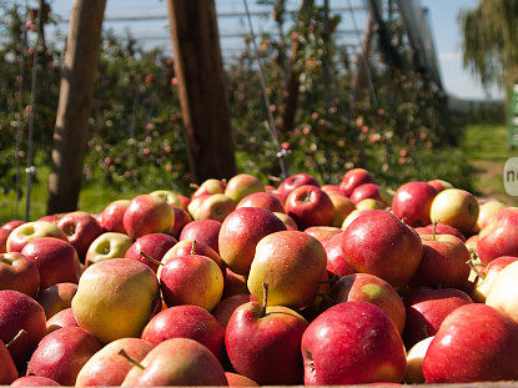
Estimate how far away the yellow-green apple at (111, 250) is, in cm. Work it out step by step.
Endpoints: (86, 252), (132, 241)
Physical size ≈ 5.8 cm
Apparent size = √((132 - 86)² + (252 - 241)²) = 47 px
Focal length ≈ 620 px
Depth = focal length · physical size / apparent size = 620 · 5.8 / 47 = 76.5 cm
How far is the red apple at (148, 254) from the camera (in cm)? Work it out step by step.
Endpoints: (125, 257), (176, 240)
Physical size ≈ 5.9 cm
Apparent size = √((176 - 125)² + (257 - 240)²) = 54 px
Depth = focal length · physical size / apparent size = 620 · 5.9 / 54 = 67.7 cm
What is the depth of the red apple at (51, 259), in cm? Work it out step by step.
Endpoints: (21, 252), (76, 252)
Physical size ≈ 6.1 cm
Apparent size = 76 - 21 = 55 px
Depth = focal length · physical size / apparent size = 620 · 6.1 / 55 = 68.8 cm
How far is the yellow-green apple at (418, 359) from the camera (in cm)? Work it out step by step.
Endpoints: (425, 338), (415, 384)
Physical size ≈ 3.8 cm
Apparent size = √((425 - 415)² + (384 - 338)²) = 47 px
Depth = focal length · physical size / apparent size = 620 · 3.8 / 47 = 50.1 cm
